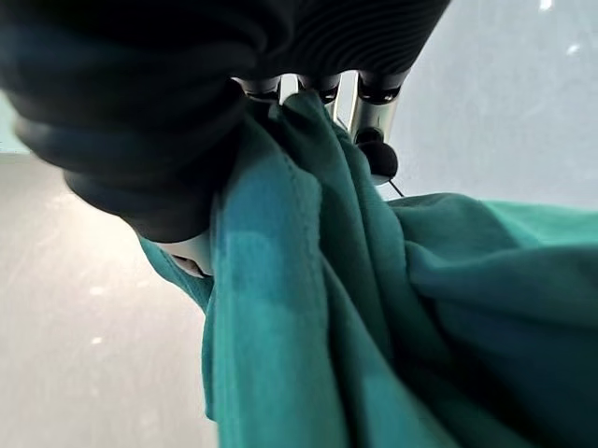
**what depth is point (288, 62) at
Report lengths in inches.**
3.1 inches.

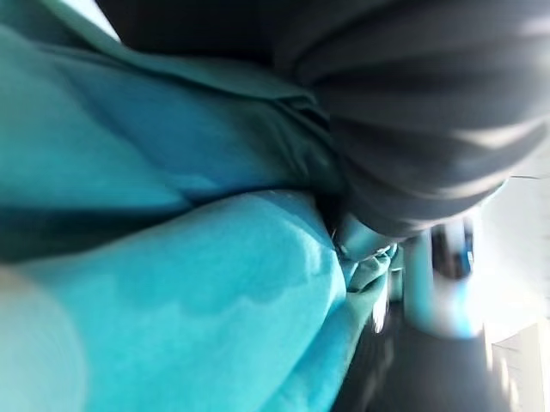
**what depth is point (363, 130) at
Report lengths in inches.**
2.5 inches.

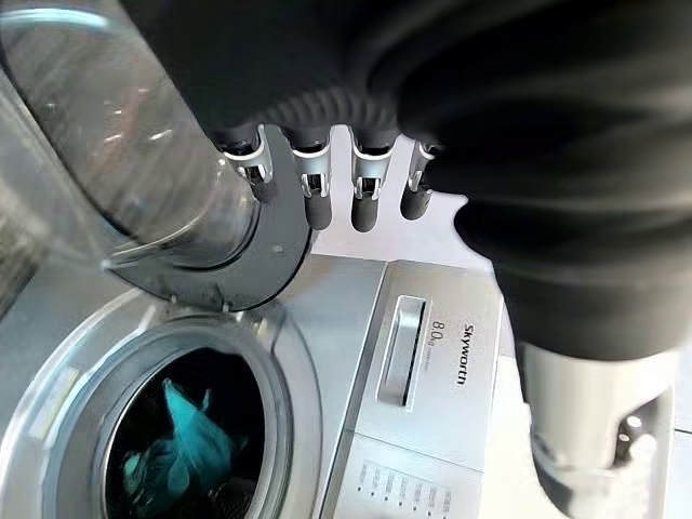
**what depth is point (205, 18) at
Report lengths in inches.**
2.4 inches.

